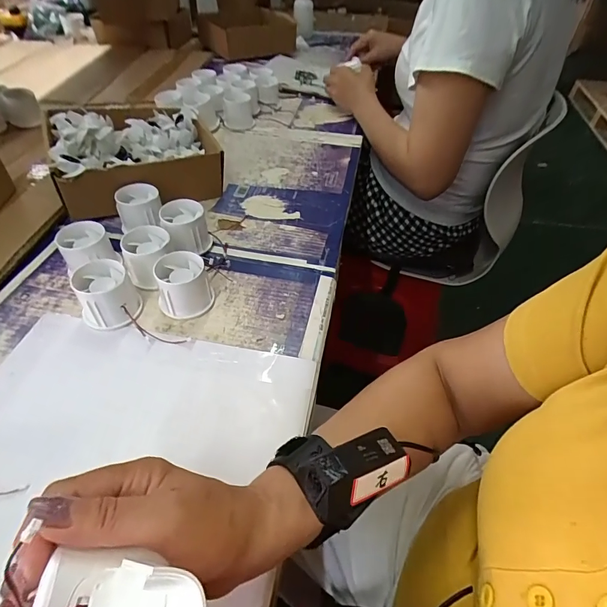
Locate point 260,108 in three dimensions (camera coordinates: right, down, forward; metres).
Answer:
(-0.086, -0.389, 0.760)

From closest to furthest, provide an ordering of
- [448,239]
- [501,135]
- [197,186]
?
[197,186]
[501,135]
[448,239]

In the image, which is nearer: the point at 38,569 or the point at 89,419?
the point at 38,569

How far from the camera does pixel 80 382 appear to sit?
0.347 metres

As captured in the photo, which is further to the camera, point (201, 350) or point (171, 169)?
point (171, 169)

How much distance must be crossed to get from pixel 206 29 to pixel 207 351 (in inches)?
36.56

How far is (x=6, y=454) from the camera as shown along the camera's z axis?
30.4 cm

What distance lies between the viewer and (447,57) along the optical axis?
1.709 ft

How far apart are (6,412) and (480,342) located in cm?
40.0

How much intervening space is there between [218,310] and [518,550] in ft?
1.061

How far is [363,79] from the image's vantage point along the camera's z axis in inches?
28.06

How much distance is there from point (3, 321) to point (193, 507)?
0.341 meters

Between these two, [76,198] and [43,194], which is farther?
[43,194]

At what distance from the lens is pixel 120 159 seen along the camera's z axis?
569 mm

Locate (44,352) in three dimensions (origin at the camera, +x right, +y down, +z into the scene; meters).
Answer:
(-0.251, 0.047, 0.369)

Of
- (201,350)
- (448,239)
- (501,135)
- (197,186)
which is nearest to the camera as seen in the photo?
(201,350)

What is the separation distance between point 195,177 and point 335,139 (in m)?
0.305

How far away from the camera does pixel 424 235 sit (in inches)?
30.32

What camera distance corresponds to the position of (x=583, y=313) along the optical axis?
22.1 cm

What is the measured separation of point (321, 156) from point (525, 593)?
615 mm

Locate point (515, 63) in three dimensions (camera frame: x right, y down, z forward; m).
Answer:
(0.300, -0.339, 0.539)

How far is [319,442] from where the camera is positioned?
264 millimetres

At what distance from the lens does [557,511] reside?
0.194 metres
